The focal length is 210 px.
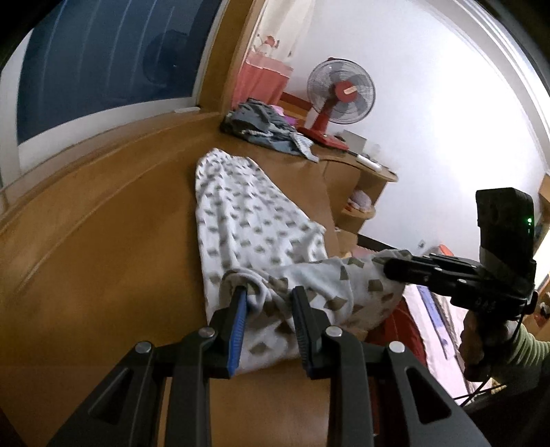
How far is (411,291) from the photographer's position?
2.621 feet

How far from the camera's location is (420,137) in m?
1.201

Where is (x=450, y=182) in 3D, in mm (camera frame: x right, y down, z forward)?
(1560, -469, 1310)

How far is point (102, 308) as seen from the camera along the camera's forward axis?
0.500 ft

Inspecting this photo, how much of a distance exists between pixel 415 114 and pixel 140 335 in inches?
72.25

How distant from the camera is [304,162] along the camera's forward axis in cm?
68.8

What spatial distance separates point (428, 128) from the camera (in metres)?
1.137

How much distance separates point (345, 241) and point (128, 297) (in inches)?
63.57

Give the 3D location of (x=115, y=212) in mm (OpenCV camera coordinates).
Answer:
(-240, -36, 253)

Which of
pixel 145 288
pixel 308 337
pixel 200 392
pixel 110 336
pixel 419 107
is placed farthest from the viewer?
pixel 419 107

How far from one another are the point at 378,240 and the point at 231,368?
77.34 inches

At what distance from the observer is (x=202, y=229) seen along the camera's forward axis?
0.269m

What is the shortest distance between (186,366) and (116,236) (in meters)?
0.251

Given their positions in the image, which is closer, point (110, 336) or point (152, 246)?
point (110, 336)

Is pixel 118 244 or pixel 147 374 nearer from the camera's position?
pixel 147 374

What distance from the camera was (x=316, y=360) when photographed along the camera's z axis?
65 millimetres

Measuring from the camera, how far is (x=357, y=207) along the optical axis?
1386 mm
